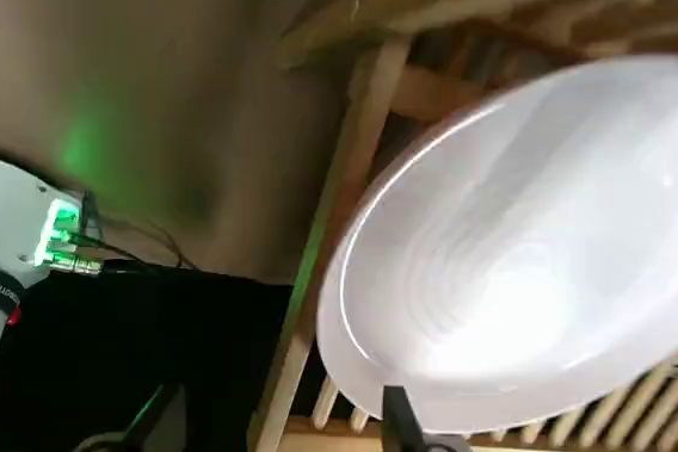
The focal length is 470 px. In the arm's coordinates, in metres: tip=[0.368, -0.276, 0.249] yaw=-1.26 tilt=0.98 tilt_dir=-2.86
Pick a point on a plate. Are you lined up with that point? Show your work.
Plate: pixel (507, 278)
Where the gripper would land if it went straight down: (306, 46)
Gap right in the picture ≈ 0.094 m
Gap up in the picture ≈ -0.030 m
Picture right, in the arm's axes = (cos(yaw), sin(yaw)) = (cos(-1.26), sin(-1.26)) = (0.306, -0.952)
Picture up, in the arm's axes = (-sin(yaw), cos(yaw)) = (0.952, 0.306)
Move = gap right · picture right + gap up · picture up = 0.094 · (0.306, -0.952) + (-0.030) · (0.952, 0.306) = (0.000, -0.099) m
Target = tip + move = (0.368, -0.276) + (0.000, -0.099) = (0.368, -0.375) m
Length of the move = √(0.000² + (-0.099)²) = 0.099 m
Lined up (within 0.02 m)? 0.099 ≥ 0.02, so no
